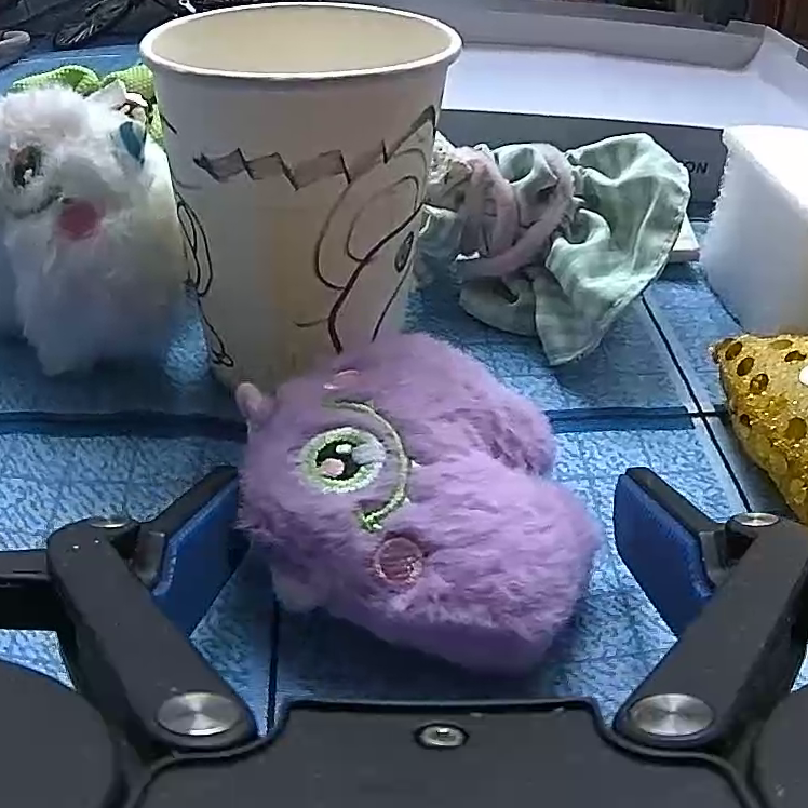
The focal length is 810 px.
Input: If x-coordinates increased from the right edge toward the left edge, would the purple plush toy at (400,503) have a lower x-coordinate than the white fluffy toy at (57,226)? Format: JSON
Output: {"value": "yes"}
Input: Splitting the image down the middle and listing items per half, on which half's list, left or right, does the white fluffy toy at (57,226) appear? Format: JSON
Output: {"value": "left"}
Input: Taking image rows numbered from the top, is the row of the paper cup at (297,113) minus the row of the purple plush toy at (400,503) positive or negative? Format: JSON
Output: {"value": "negative"}
